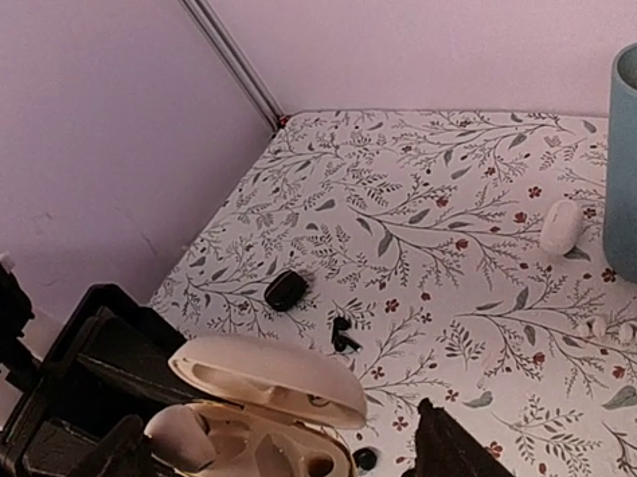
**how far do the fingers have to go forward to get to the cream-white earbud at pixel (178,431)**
0.2 inches

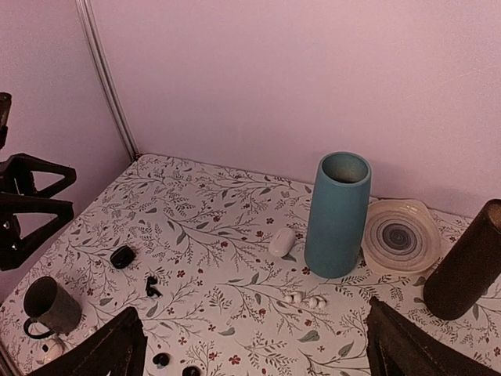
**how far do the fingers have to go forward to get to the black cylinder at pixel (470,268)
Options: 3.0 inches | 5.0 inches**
5.0 inches

